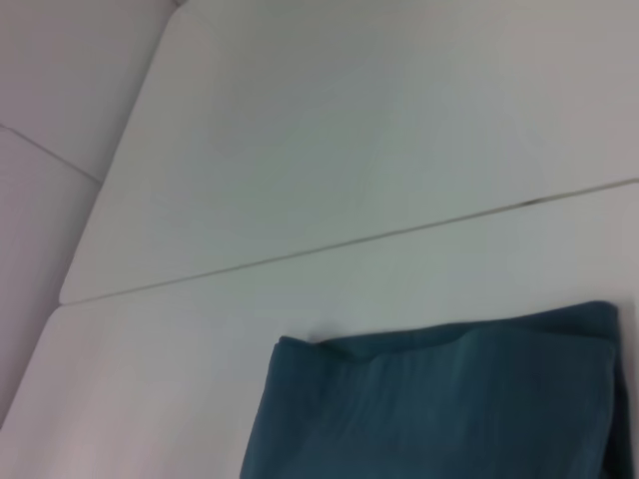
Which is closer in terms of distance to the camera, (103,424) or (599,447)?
(599,447)

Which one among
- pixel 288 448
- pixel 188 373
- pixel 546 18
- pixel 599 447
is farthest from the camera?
pixel 188 373

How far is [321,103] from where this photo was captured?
63.3 centimetres

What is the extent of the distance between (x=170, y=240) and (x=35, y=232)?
0.277 meters

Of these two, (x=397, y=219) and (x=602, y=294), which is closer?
(x=602, y=294)

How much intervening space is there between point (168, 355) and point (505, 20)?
0.434 metres

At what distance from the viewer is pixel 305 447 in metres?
0.397

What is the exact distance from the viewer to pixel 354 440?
0.386 m

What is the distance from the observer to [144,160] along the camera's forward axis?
2.850 ft

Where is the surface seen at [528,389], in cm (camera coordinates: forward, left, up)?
(31.7, -10.5, -7.7)

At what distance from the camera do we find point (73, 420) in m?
0.659

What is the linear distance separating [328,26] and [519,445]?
0.535m

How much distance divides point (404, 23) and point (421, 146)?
0.558 ft

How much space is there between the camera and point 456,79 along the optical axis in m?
0.512

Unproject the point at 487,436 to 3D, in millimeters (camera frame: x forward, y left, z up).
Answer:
(317, -84, -101)

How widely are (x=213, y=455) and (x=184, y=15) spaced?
2.617 feet

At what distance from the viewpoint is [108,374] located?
2.155 feet

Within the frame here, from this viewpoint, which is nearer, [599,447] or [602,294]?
[599,447]

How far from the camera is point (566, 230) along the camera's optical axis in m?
0.379

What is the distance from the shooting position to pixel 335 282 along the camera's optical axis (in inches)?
19.36

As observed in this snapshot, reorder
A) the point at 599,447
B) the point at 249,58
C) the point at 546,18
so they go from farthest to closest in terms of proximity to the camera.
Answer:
the point at 249,58, the point at 546,18, the point at 599,447

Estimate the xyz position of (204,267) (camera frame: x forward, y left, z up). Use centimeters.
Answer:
(63.2, 12.7, -2.7)

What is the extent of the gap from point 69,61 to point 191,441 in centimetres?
66.1
